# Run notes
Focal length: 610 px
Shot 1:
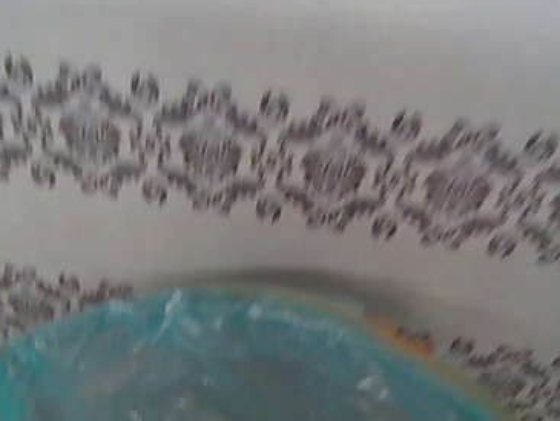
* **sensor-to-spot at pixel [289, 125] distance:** 28.0 centimeters
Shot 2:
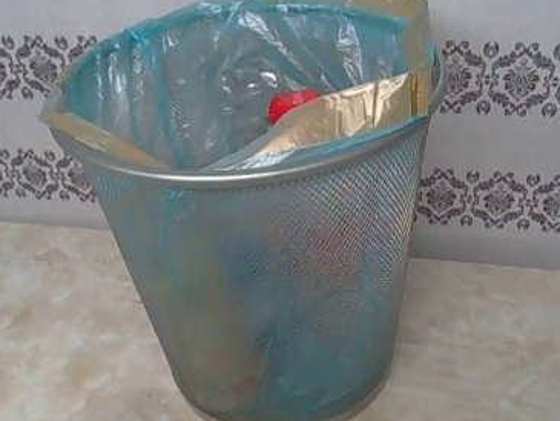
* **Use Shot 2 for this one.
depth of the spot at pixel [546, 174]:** 59.8 centimeters
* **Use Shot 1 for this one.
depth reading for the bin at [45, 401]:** 26.9 centimeters
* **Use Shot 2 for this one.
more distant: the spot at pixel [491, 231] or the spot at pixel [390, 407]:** the spot at pixel [491, 231]
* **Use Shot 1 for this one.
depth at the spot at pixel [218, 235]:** 32.5 centimeters
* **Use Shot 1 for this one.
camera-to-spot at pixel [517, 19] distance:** 23.6 centimeters
